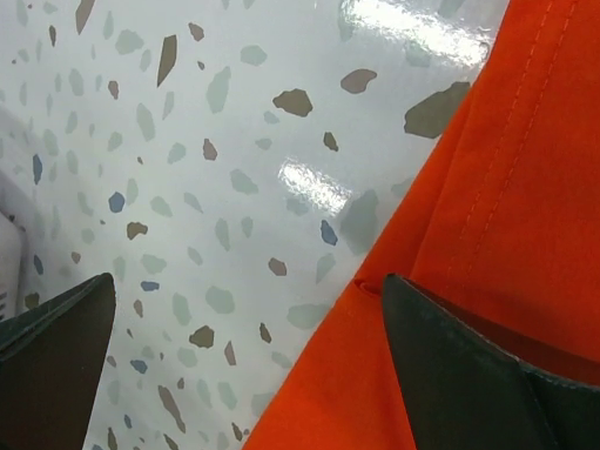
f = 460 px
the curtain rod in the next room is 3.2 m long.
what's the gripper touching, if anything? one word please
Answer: fabric
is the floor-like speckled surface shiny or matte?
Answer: it's shiny, with bright light reflecting off it.
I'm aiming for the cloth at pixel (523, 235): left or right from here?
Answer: Right!
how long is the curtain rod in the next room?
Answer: the curtain rod is 3.2 m long.
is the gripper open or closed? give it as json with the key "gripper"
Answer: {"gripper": "open"}
